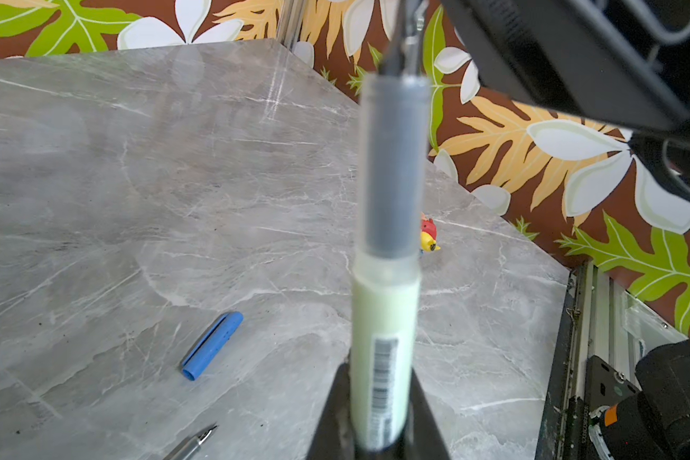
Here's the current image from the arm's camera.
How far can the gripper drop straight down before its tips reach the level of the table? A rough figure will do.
approx. 0.22 m

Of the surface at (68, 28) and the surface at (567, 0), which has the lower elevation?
the surface at (68, 28)

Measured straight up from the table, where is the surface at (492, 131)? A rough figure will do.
approx. 0.09 m

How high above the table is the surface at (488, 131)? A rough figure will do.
approx. 0.08 m

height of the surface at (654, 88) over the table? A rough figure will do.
approx. 0.31 m

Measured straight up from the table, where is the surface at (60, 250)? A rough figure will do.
approx. 0.00 m

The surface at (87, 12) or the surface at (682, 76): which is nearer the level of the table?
the surface at (87, 12)

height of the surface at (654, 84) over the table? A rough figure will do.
approx. 0.31 m

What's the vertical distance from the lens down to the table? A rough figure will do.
approx. 0.31 m

